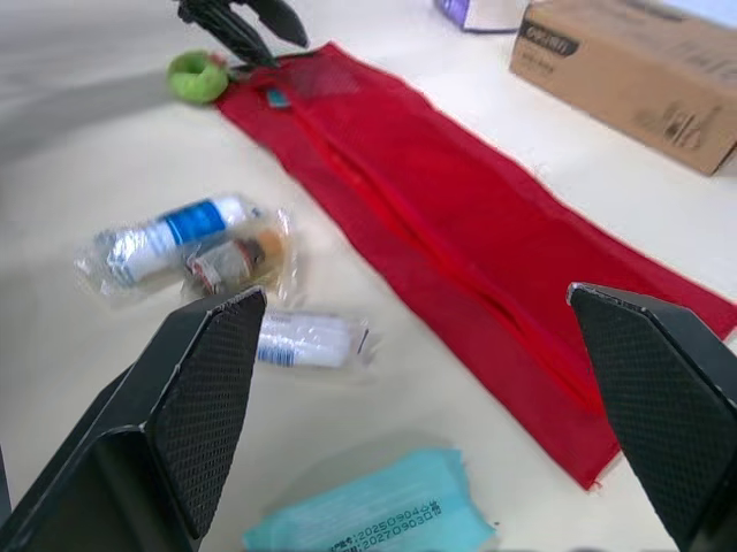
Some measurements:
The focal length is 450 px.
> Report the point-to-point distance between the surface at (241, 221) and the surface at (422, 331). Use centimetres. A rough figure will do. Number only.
14
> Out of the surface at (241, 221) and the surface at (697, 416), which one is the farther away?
surface at (241, 221)
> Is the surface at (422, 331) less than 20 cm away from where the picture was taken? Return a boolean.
false
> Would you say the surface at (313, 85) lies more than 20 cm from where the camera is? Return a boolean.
true
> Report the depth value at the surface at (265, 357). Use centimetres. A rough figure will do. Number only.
25
